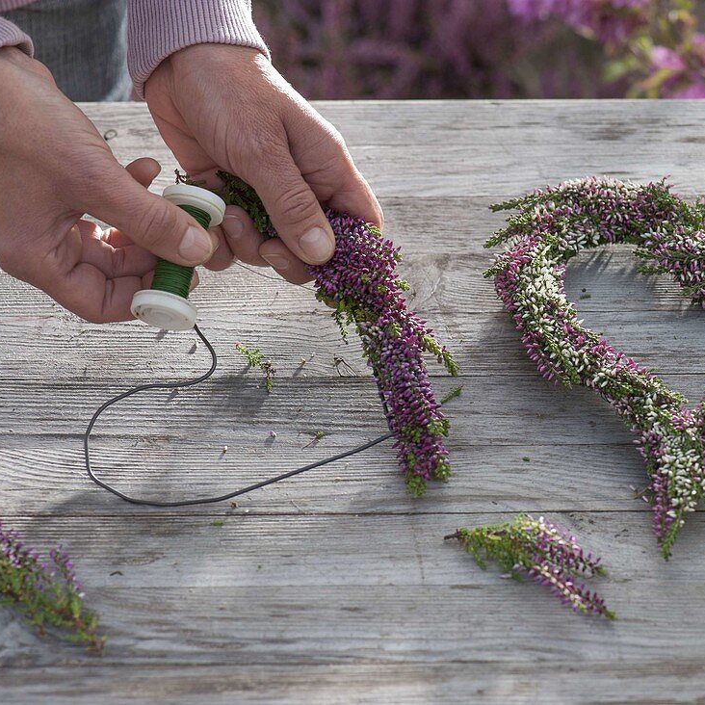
Q1. what depth is the green heather foliage at pixel [538, 558] at
(in centimeters) No need to be exact. Reply in plain English.
A1. Somewhere near 66 centimeters.

Q2. Pixel [536, 166] from the white plastic spool at pixel [168, 301], distance in centimeters? No need to be exact. Reply in plain English.
A2. ~30 centimeters

Q3. Tell which is farther away: pixel [536, 166] or the white plastic spool at pixel [168, 301]. Reply in plain English.
A3. It's pixel [536, 166].

Q4. Depth of pixel [422, 586] from the viewer in centimeters? No need to be exact. Reply in plain English.
A4. Roughly 66 centimeters from the viewpoint.

